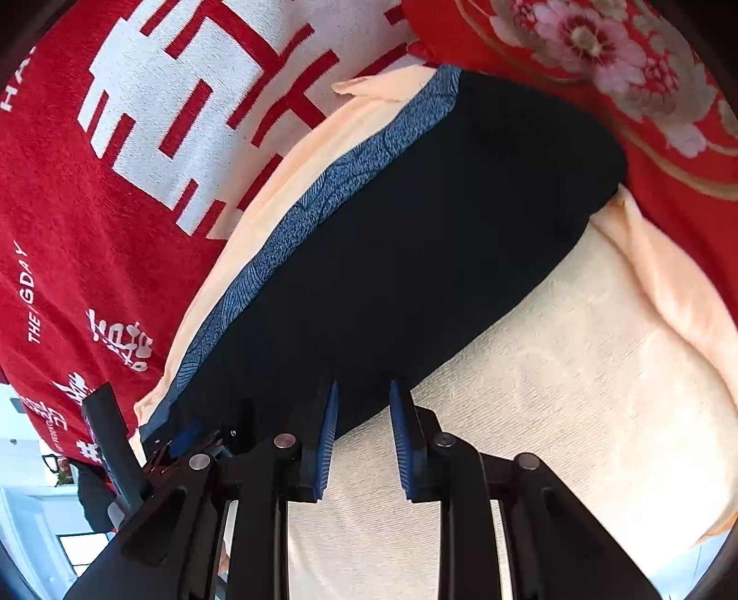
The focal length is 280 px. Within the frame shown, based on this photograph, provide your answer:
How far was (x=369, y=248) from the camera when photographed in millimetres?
166

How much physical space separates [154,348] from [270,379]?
0.316 meters

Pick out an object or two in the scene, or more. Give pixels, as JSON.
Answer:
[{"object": "red floral cushion", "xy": [622, 69]}]

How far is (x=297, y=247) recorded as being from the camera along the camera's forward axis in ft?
0.650

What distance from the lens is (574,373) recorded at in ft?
0.327

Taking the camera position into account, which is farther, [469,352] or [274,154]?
[274,154]

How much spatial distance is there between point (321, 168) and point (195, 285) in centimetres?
22.6

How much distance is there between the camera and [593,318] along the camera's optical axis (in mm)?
97

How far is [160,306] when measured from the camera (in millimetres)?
320

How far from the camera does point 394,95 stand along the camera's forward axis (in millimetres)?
189

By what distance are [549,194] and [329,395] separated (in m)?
0.139

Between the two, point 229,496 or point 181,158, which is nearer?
point 229,496

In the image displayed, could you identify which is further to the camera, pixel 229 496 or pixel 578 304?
pixel 578 304

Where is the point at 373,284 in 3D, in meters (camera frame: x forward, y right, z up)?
(0.163, 0.007, 0.017)

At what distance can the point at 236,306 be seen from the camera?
234 mm

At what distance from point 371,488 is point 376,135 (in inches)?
9.09

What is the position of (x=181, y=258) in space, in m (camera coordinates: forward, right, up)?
(0.281, -0.211, 0.064)

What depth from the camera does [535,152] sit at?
0.359ft
